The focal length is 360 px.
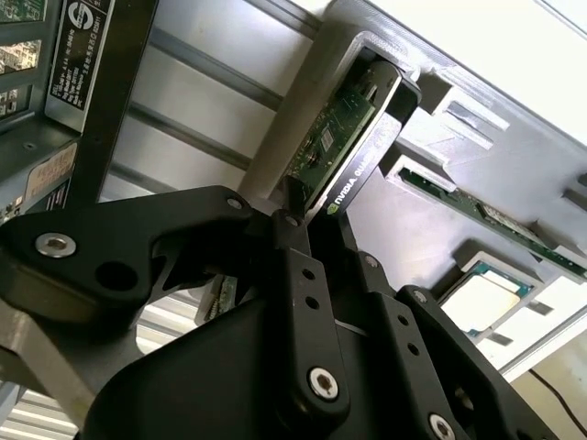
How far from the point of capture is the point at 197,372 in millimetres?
61

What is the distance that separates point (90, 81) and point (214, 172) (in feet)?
0.248

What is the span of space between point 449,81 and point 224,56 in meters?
0.113

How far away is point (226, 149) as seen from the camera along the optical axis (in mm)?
204

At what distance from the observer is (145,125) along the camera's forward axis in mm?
197

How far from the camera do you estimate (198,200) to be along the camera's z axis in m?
0.101

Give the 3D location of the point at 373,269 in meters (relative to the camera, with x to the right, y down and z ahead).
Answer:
(0.026, 0.016, 0.117)

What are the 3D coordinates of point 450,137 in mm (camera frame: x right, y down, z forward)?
(85, -44, 193)

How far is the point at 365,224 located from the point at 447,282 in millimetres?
76

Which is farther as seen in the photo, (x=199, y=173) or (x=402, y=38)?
(x=199, y=173)

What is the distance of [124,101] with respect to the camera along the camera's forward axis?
0.567 feet

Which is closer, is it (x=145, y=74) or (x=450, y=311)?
(x=145, y=74)

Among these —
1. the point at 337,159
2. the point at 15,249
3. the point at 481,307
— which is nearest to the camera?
the point at 15,249

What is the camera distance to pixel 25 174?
14.5 centimetres

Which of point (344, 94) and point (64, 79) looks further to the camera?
point (64, 79)

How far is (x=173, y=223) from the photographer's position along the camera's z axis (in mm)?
87

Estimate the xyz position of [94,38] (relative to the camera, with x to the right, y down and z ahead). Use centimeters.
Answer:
(-8.7, -7.9, 15.7)

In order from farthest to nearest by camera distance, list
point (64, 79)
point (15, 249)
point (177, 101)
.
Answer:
point (177, 101) → point (64, 79) → point (15, 249)

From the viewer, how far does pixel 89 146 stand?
183 mm

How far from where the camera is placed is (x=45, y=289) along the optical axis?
0.195 ft

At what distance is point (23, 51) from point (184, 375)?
15.3 centimetres

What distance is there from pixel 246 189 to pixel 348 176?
99 millimetres

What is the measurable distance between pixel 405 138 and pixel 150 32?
134mm
